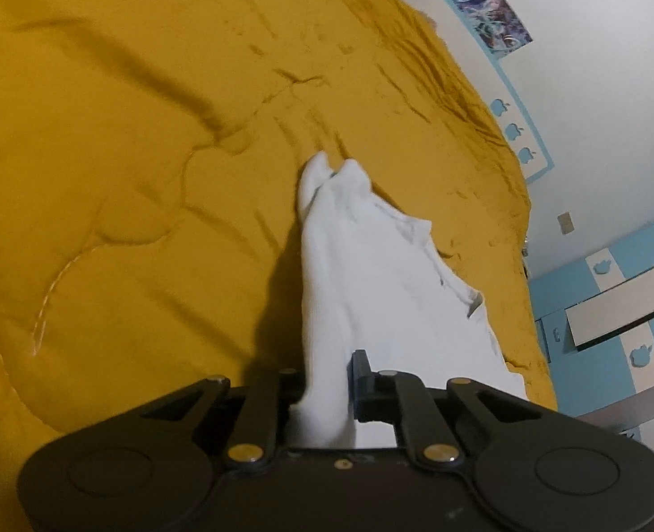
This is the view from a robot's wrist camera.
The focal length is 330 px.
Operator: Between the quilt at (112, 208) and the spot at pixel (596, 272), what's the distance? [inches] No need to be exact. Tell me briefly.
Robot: Roughly 99 in in a straight line.
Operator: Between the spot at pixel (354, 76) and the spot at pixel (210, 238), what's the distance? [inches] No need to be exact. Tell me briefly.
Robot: Roughly 19 in in a straight line.
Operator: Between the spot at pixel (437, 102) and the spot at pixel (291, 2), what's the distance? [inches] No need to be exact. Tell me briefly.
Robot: Roughly 38 in in a straight line.
